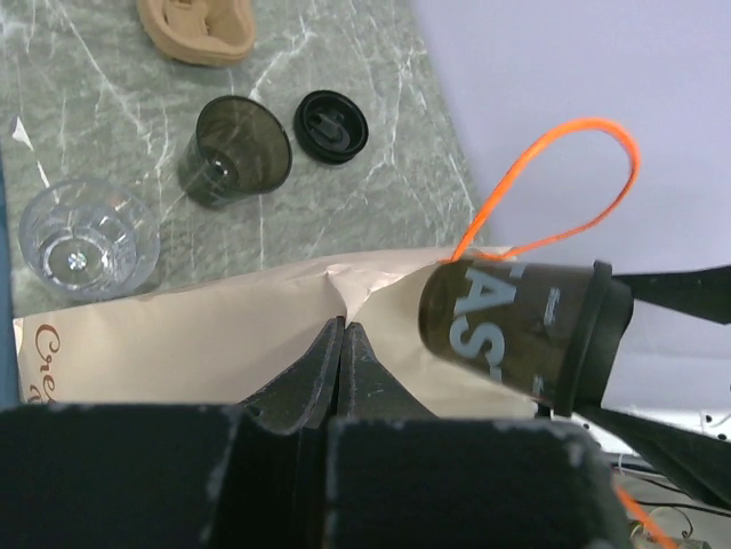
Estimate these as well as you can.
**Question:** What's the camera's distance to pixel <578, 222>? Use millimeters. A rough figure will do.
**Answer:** About 722 mm from the camera.

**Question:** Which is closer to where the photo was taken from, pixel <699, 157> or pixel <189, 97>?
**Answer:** It looks like pixel <189, 97> is nearer.

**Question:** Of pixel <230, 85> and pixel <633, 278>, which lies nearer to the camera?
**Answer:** Pixel <633, 278>, by the look of it.

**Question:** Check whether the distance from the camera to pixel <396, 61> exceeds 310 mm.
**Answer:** yes

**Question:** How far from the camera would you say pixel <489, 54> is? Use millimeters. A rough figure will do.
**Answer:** Close to 721 mm.

